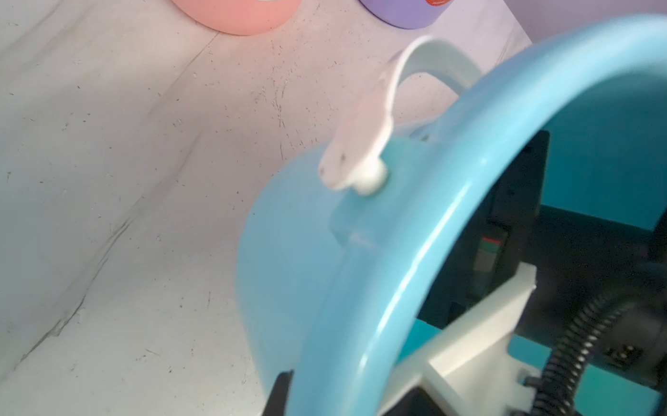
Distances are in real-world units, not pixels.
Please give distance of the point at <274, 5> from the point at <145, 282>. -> Roughly 283 mm.
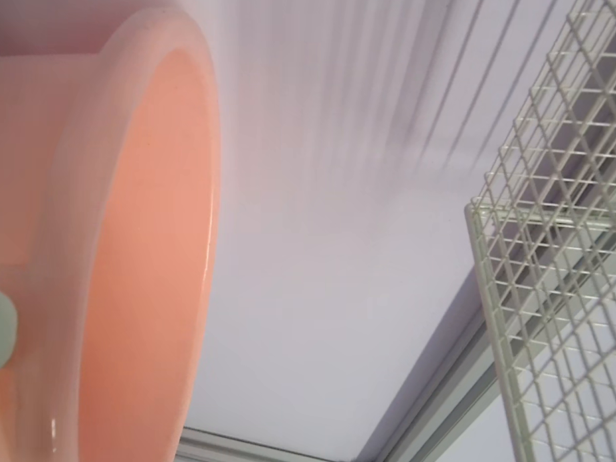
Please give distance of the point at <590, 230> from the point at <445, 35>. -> Roughly 118 mm.
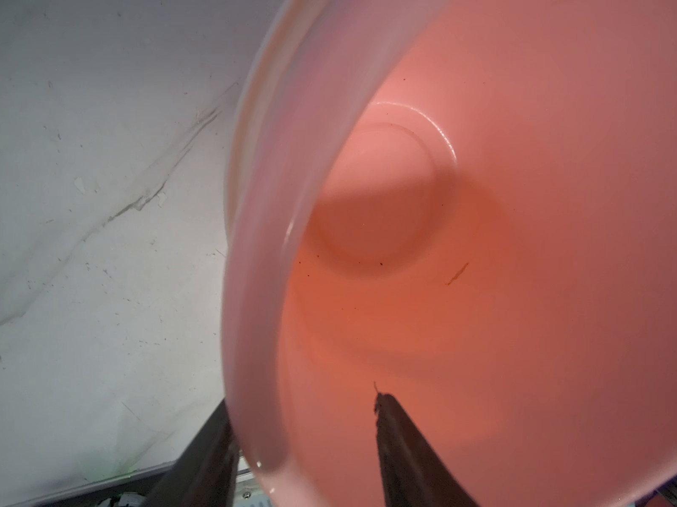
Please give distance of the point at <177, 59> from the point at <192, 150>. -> Roughly 56 mm.
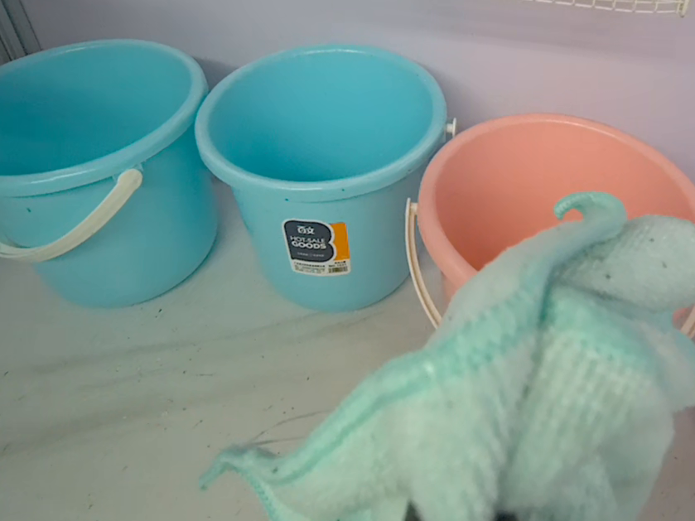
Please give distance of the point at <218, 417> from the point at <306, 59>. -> Roughly 325 mm.
